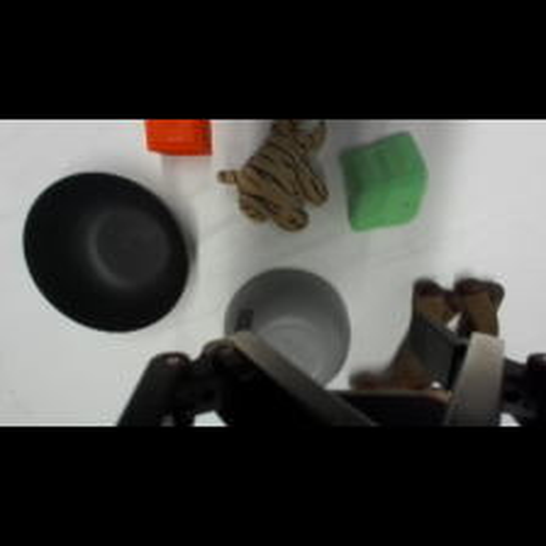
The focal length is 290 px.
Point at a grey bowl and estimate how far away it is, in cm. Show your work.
Position in the image: (288, 320)
Edges: (240, 289), (348, 345)
Apparent size = √((348 − 240)² + (345 − 289)²) = 122 px
True size ≈ 15.6 cm
Distance = focal length × true size / apparent size = 290 × 15.6 / 122 = 37.1 cm
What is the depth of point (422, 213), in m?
0.373
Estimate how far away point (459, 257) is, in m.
0.387
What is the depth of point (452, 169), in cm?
35.9
